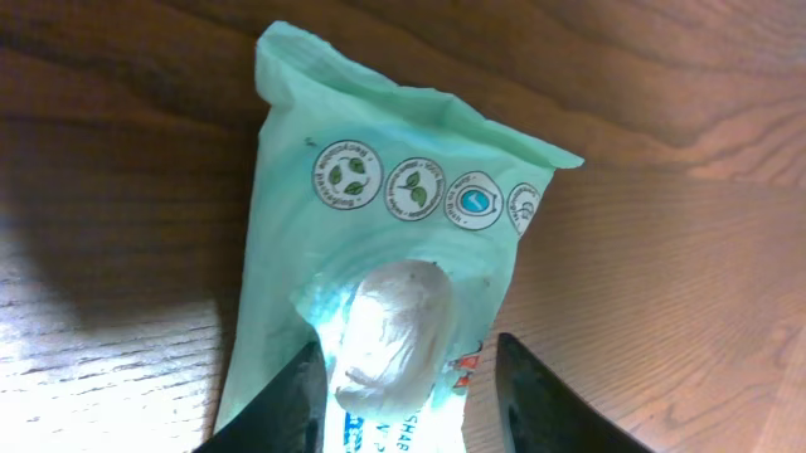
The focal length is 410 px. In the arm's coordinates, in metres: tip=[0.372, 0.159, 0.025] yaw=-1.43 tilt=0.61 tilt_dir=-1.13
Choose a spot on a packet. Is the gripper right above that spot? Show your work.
Packet: pixel (398, 180)
Going straight down, the gripper lands at: (394, 370)
Offset right in the picture: about 0.002 m
Offset up in the picture: about 0.044 m
Picture right, in the arm's axes = (cos(yaw), sin(yaw)) = (cos(-1.43), sin(-1.43)) = (0.140, -0.990)
Picture up, in the arm's axes = (-sin(yaw), cos(yaw)) = (0.990, 0.140)
Move = offset right * picture right + offset up * picture up = 0.002 * (0.140, -0.990) + 0.044 * (0.990, 0.140) = (0.044, 0.004) m
Target = tip + move = (0.372, 0.159) + (0.044, 0.004) = (0.416, 0.163) m
Distance to move = sqrt(0.044^2 + 0.004^2) = 0.044 m
Lined up (within 0.02 m)? 0.044 >= 0.02, so no
